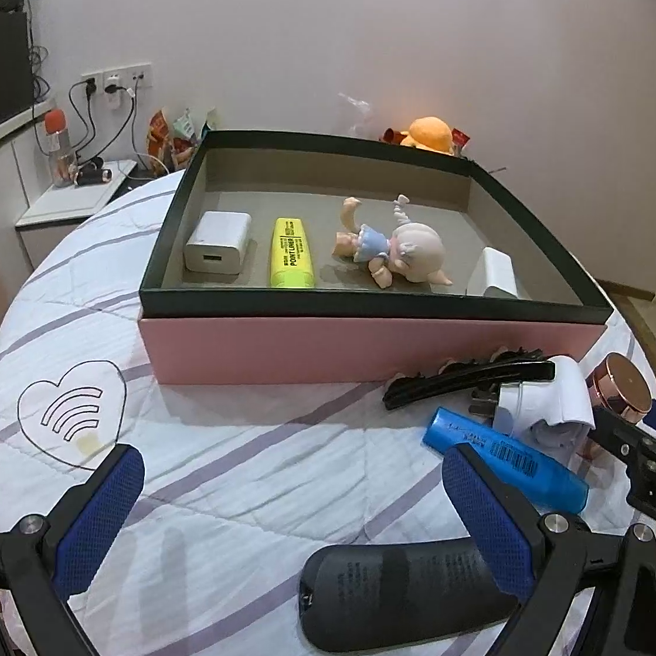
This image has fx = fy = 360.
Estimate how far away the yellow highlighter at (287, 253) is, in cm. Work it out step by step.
True size ≈ 2.5 cm
Opposite edges: (271, 253), (309, 253)
Apparent size = 309 - 271 = 38 px
Distance = focal length × true size / apparent size = 360 × 2.5 / 38 = 23.7 cm
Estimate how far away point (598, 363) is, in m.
0.213
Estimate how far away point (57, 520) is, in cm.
6.4
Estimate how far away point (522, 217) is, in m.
0.258
